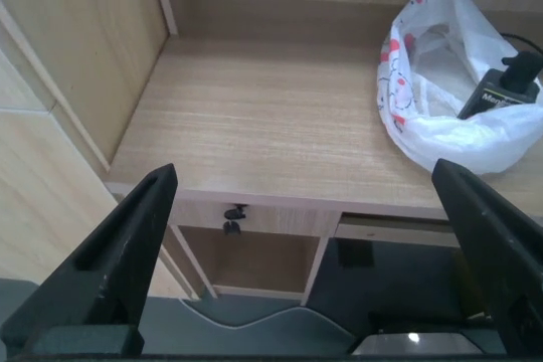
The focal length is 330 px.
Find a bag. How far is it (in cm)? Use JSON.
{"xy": [443, 46], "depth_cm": 57.3}
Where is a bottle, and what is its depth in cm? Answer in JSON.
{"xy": [508, 88], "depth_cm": 38.8}
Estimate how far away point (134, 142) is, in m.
0.45
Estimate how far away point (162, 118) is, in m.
0.48
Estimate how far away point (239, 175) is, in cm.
42.8
